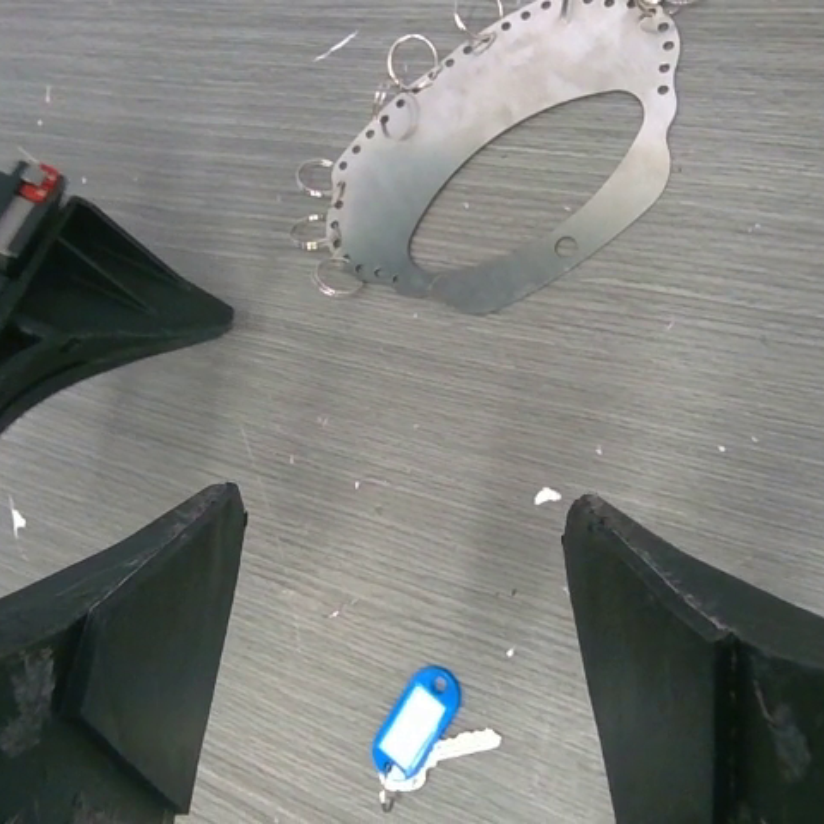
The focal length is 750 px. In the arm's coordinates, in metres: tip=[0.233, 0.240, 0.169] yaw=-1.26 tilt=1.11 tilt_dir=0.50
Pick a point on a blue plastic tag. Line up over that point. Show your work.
Blue plastic tag: pixel (421, 716)
Where the gripper would land: (551, 541)
Error right in the picture ≈ -0.056 m
Error up in the picture ≈ -0.068 m
Picture right, in the arm's axes = (cos(yaw), sin(yaw)) = (cos(-1.26), sin(-1.26)) = (0.306, -0.952)
Picture up, in the arm's axes = (-sin(yaw), cos(yaw)) = (0.952, 0.306)
Move = error right · picture right + error up · picture up = -0.056 · (0.306, -0.952) + (-0.068) · (0.952, 0.306) = (-0.082, 0.033) m
Target = tip + move = (0.233, 0.240) + (-0.082, 0.033) = (0.151, 0.273) m
Length of the move = √((-0.082)² + 0.033²) = 0.088 m
Lined up before the move (within 0.02 m)? 0.088 ≥ 0.02, so no
